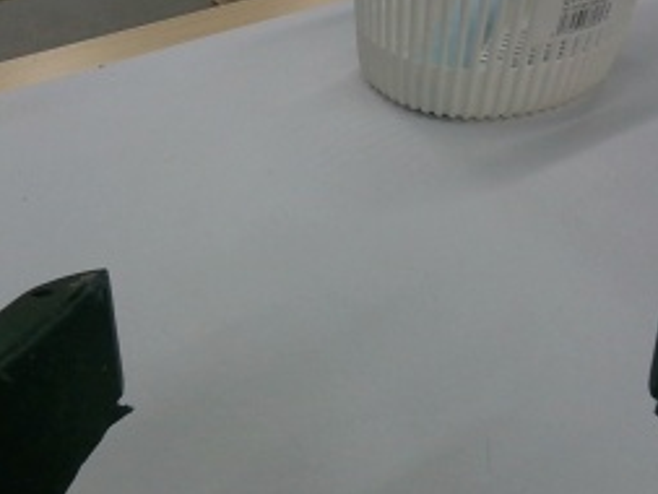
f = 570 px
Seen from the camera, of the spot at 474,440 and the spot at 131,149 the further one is the spot at 131,149.
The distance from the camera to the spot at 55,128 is 0.31 metres.
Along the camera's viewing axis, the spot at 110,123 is 0.31 metres out.
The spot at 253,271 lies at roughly 0.23 metres from the camera.
